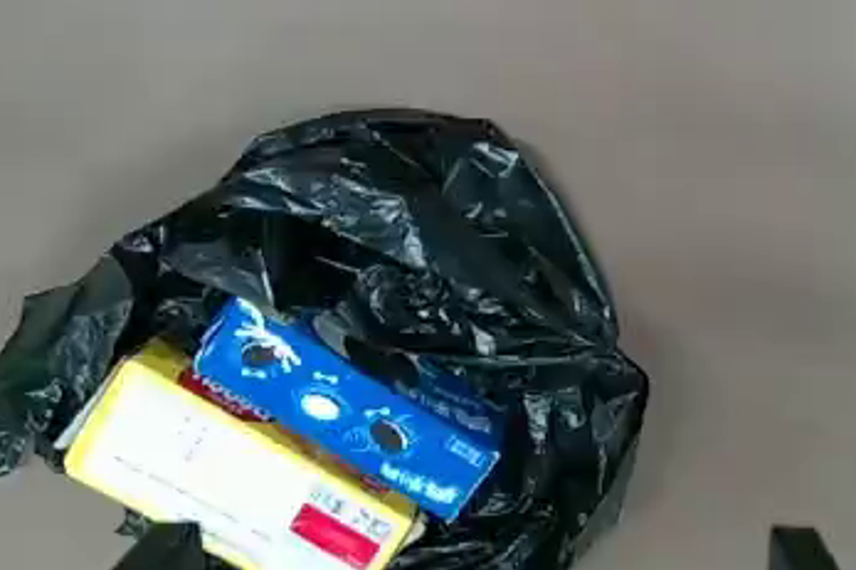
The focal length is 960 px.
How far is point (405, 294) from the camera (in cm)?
49.0
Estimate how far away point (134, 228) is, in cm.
58.0
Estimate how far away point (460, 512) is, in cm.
61.2
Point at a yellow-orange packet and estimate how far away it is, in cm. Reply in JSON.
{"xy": [245, 477], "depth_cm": 58.5}
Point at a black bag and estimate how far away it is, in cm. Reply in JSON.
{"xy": [492, 245], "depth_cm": 49.5}
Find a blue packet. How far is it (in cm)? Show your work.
Location: (353, 403)
Opposite edges: (209, 333), (487, 478)
Apparent size = sqrt((487 - 209)**2 + (478 - 333)**2) = 314 px
True size ~ 17.9 cm
Depth = focal length * true size / apparent size = 960 * 17.9 / 314 = 54.7 cm
